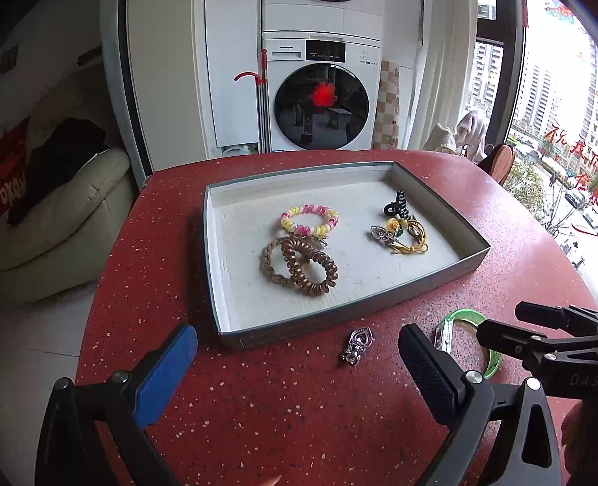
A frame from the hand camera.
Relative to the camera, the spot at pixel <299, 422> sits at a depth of 13.7 cm.
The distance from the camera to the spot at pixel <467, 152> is 78.0 cm.
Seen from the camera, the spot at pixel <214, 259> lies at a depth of 23.2 cm.
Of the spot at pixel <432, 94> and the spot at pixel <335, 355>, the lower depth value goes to the spot at pixel <335, 355>.
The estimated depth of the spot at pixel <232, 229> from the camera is 28.4 cm.
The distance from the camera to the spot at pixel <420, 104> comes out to 104.5 cm.
